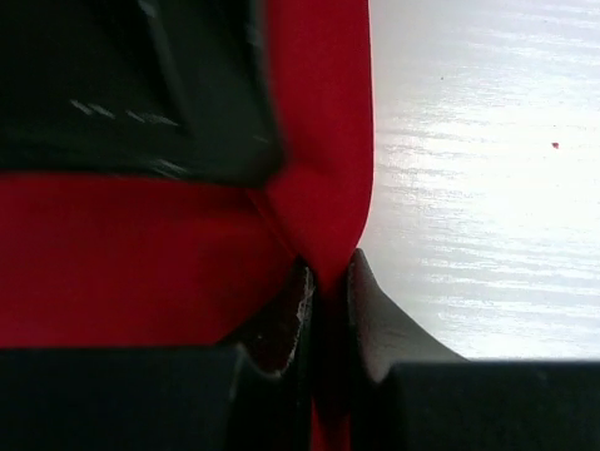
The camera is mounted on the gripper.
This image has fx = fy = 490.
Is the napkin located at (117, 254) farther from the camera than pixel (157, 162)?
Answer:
yes
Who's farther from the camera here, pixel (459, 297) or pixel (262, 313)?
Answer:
pixel (459, 297)
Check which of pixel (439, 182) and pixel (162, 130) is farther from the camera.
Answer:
pixel (439, 182)
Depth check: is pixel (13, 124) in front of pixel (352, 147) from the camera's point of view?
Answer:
yes
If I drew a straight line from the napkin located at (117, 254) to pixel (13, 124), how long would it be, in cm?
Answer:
9 centimeters
